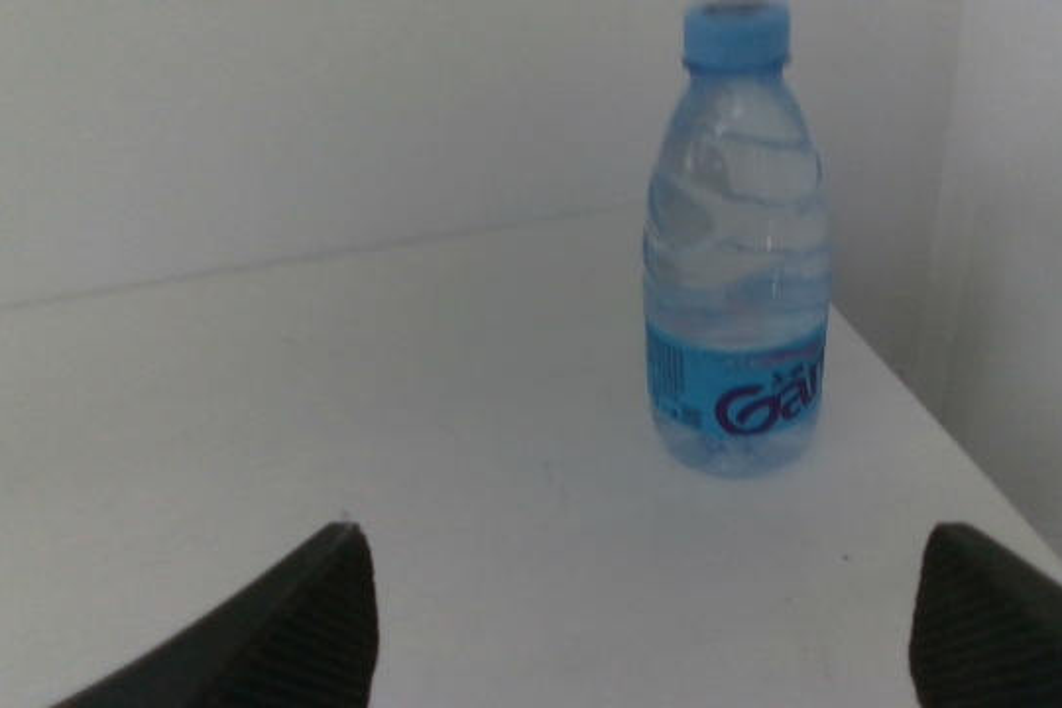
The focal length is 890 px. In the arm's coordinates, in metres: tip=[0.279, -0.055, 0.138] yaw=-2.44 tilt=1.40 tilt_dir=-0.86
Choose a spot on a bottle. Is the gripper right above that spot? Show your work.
Bottle: pixel (740, 248)
Where the gripper would land: below the picture
Error right in the picture ≈ 0.037 m
Error up in the picture ≈ 0.171 m
Picture right, in the arm's axes = (cos(yaw), sin(yaw)) = (cos(-2.44), sin(-2.44)) = (-0.764, -0.645)
Picture up, in the arm's axes = (-sin(yaw), cos(yaw)) = (0.645, -0.764)
Move = error right × picture right + error up × picture up = 0.037 × (-0.764, -0.645) + 0.171 × (0.645, -0.764) = (0.082, -0.155) m
Target = tip + move = (0.279, -0.055) + (0.082, -0.155) = (0.361, -0.210) m
Distance to move = √(0.082² + (-0.155)²) = 0.175 m
Lined up (within 0.02 m)? 0.175 ≥ 0.02, so no
